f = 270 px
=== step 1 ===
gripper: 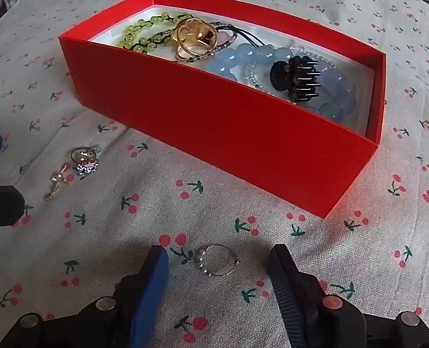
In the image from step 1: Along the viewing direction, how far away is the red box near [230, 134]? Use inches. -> 4.6
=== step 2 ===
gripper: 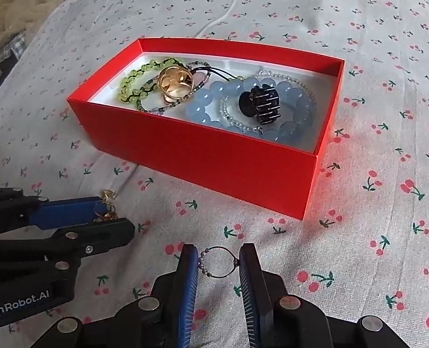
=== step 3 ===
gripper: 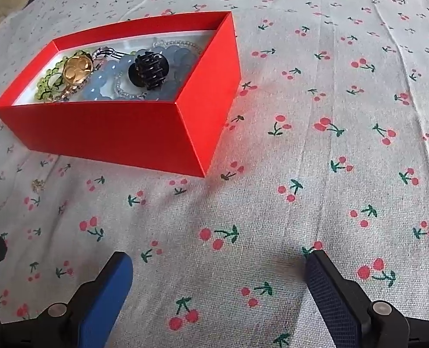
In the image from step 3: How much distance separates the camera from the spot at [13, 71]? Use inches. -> 12.5
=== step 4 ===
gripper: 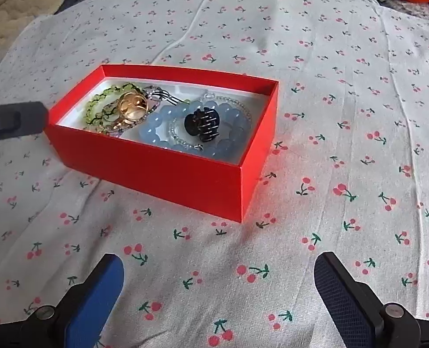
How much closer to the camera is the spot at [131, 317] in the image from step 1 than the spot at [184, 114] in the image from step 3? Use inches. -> 1.8
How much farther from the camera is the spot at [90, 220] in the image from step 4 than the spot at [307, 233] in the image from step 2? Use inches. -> 2.0
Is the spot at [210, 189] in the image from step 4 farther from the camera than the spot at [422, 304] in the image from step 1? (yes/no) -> Yes.
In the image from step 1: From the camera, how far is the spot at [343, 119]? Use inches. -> 4.3
